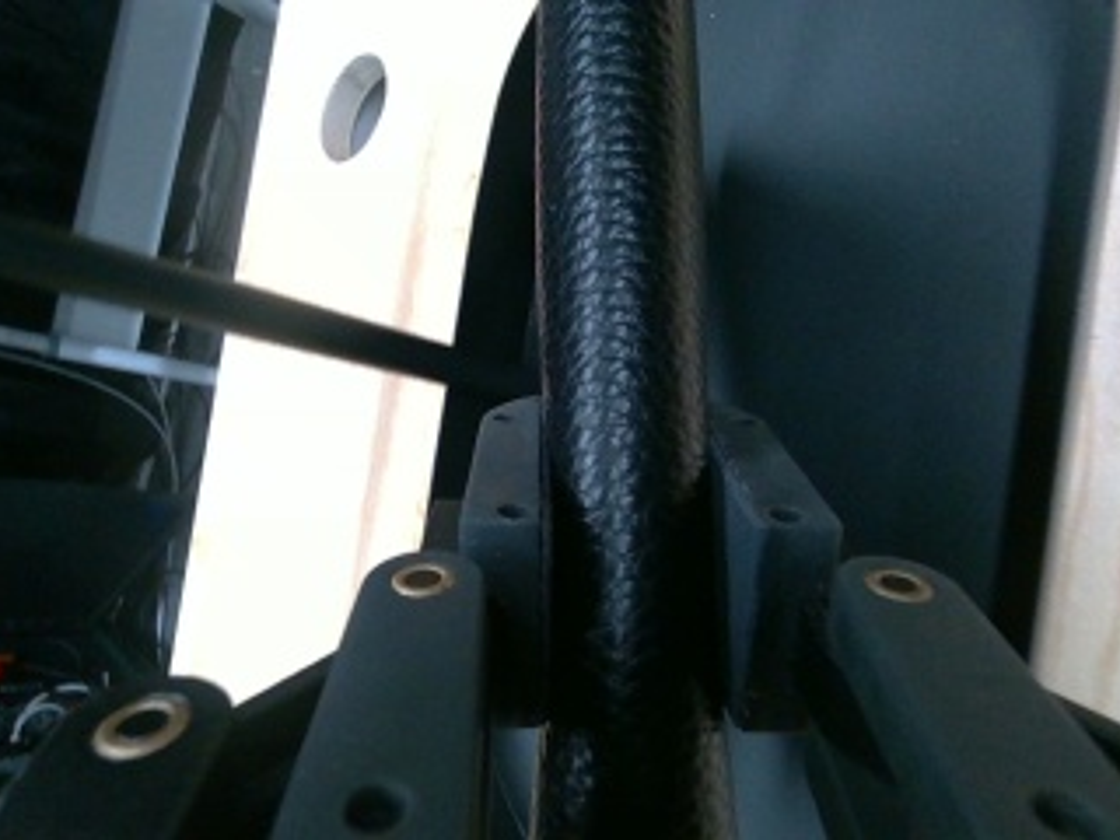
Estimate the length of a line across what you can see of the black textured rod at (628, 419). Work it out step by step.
True size: about 1.9 cm
Edge pixels: (545, 420), (705, 419)
Size in the image = sqrt((705 - 545)^2 + (420 - 419)^2) = 160 px
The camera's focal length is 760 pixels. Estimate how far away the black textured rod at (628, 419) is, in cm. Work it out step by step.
Depth = focal length * true size / size in the image = 760 * 1.9 / 160 = 9.0 cm
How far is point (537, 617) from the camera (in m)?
0.079
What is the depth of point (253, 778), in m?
0.064
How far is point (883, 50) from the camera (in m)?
0.186
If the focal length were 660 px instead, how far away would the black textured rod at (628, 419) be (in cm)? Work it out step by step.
Depth = focal length * true size / size in the image = 660 * 1.9 / 160 = 7.8 cm
